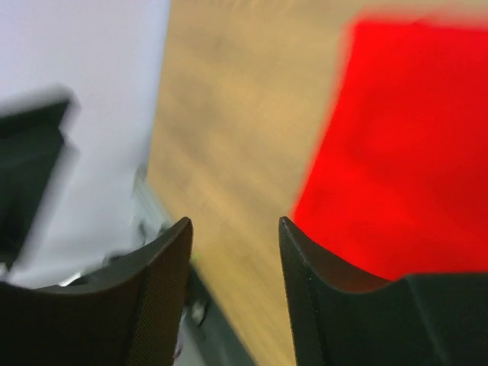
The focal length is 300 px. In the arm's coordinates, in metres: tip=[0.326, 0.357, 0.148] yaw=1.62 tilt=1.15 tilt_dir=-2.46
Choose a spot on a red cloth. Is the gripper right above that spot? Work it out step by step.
Red cloth: pixel (393, 200)
Where the gripper would land: (361, 206)
Error right in the picture ~ 0.023 m
Error up in the picture ~ 0.007 m
Picture right, in the arm's axes = (cos(yaw), sin(yaw)) = (cos(1.62), sin(1.62)) = (-0.049, 0.999)
Picture up, in the arm's axes = (-sin(yaw), cos(yaw)) = (-0.999, -0.049)
Move = error right * picture right + error up * picture up = 0.023 * (-0.049, 0.999) + 0.007 * (-0.999, -0.049) = (-0.008, 0.023) m
New position = tip + move = (0.326, 0.357) + (-0.008, 0.023) = (0.318, 0.380) m
Length of the move = sqrt((-0.008)**2 + 0.023**2) = 0.024 m
Lined up (within 0.02 m)? 0.024 >= 0.02, so no
